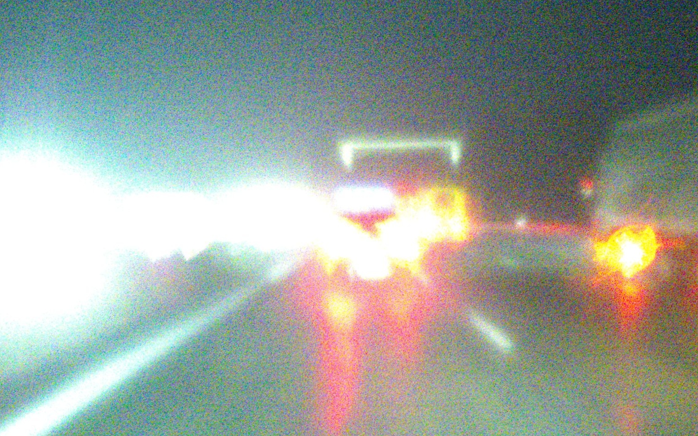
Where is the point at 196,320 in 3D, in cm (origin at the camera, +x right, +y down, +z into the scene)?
(-208, 140, 2176)

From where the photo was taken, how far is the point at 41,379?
14.4m

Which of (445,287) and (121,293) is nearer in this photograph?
(121,293)

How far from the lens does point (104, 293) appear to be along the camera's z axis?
20.2 meters

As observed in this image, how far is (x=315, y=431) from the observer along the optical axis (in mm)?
11089

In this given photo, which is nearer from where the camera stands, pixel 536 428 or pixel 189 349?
pixel 536 428

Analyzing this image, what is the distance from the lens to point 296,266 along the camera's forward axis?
101 ft

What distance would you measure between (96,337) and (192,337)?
1828 mm

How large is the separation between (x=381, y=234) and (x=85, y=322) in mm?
13163

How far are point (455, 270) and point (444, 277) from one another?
0.26 metres

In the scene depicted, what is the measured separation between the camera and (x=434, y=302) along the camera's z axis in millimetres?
30831

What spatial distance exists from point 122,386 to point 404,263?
17.0m

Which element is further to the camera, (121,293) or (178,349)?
(121,293)

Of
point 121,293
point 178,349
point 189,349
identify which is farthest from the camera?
point 121,293

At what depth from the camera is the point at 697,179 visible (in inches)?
1042

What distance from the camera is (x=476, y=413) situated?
478 inches

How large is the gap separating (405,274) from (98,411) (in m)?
18.4

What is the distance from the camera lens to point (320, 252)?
30839mm

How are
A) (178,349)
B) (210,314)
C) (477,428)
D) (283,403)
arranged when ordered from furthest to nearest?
(210,314), (178,349), (283,403), (477,428)

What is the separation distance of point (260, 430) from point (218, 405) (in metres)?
1.90

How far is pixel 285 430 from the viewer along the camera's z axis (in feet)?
36.3

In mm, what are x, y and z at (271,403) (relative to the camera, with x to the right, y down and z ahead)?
(-629, 1495, 12936)

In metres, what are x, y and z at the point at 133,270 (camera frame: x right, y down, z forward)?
(-3.06, 0.74, 22.62)
